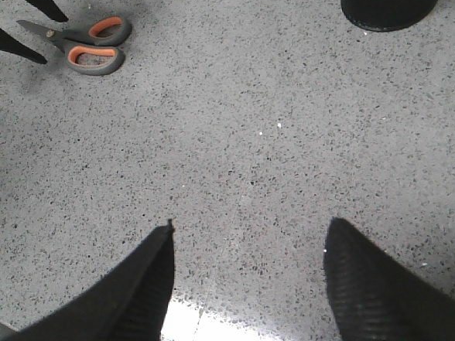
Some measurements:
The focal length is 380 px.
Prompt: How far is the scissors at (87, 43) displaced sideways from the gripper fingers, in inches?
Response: Left: 7.2 in

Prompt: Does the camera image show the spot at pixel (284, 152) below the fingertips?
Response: No

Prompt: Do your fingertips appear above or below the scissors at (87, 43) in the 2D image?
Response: Below

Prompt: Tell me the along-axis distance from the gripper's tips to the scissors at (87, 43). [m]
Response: 0.357 m

